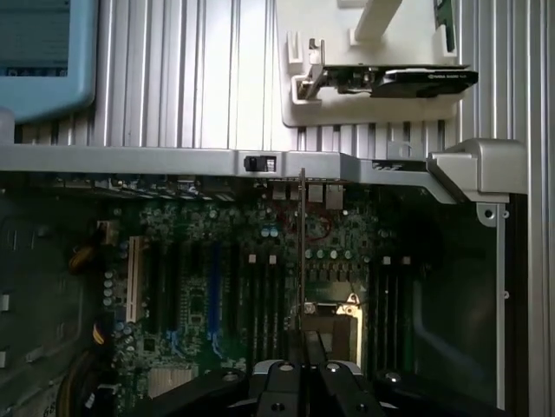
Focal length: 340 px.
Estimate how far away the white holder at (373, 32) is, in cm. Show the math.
Actual size ≈ 19.0 cm
Edges: (280, 63), (457, 56)
Apparent size = √((457 − 280)² + (63 − 56)²) = 177 px
Depth = focal length × actual size ÷ apparent size = 340 × 19.0 ÷ 177 = 36.5 cm
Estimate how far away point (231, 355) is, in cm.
35.5
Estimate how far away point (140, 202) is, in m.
0.361
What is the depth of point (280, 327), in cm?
35.6
